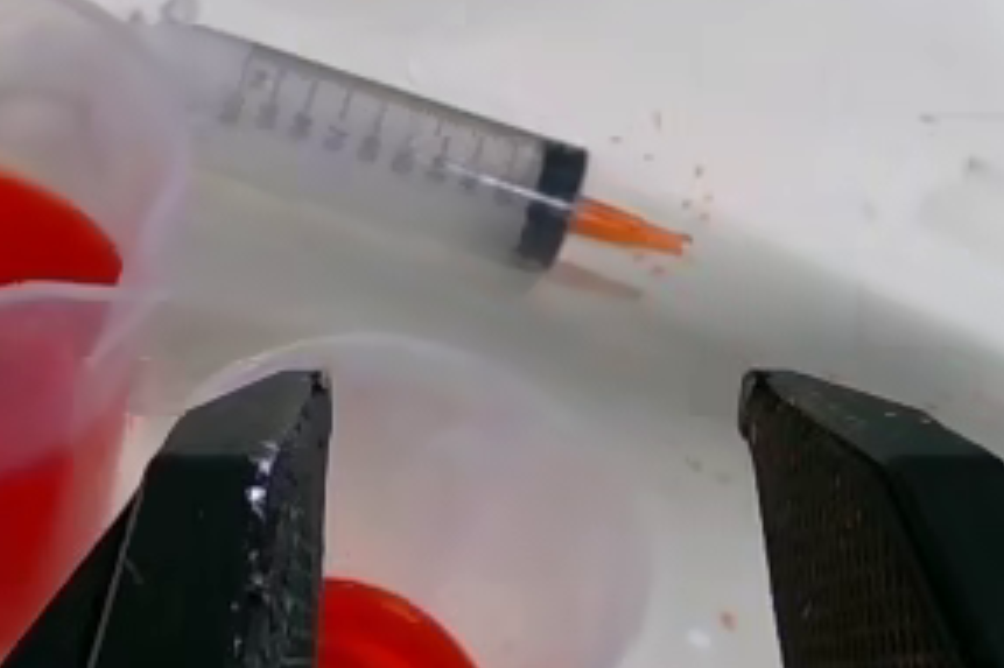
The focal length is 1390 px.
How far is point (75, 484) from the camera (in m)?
0.249
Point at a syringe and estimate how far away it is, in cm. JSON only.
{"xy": [295, 127], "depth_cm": 38.1}
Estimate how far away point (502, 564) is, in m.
0.250
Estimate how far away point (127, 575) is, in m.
0.072
